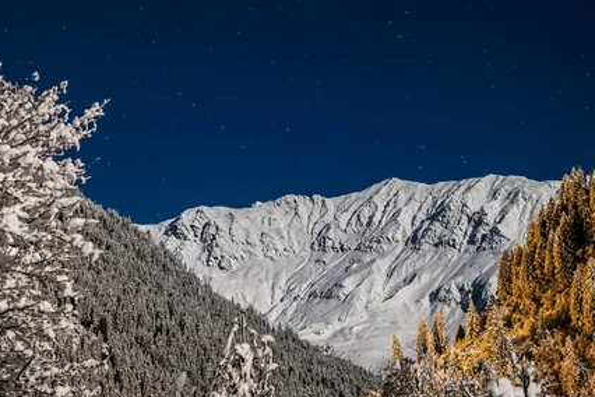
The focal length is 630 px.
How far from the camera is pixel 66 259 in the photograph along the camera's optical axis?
10194 millimetres

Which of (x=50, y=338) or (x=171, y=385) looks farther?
(x=50, y=338)

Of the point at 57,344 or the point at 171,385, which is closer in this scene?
the point at 171,385

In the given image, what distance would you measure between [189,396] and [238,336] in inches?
45.6

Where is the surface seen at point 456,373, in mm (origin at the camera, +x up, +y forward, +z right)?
(-3387, 12549, 3068)

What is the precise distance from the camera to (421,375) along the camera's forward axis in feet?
39.2

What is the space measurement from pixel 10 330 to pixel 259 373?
3735mm

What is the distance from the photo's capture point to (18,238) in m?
8.68

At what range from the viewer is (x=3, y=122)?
927cm

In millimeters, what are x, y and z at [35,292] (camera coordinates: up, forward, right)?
(-1471, 9832, -4096)

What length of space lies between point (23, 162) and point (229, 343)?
400 centimetres

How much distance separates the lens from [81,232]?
10.8 metres

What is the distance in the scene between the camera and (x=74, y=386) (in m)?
9.57

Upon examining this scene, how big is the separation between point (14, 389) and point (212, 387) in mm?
2828

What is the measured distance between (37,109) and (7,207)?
7.89 feet

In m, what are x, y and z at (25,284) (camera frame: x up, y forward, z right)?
(-1.34, 9.83, -4.25)

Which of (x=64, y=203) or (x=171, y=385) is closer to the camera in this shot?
(x=171, y=385)

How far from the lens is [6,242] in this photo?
8.47 metres

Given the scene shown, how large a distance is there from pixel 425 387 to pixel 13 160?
7979mm

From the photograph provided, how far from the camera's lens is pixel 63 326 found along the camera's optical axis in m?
9.22

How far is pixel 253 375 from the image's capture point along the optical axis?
9671mm
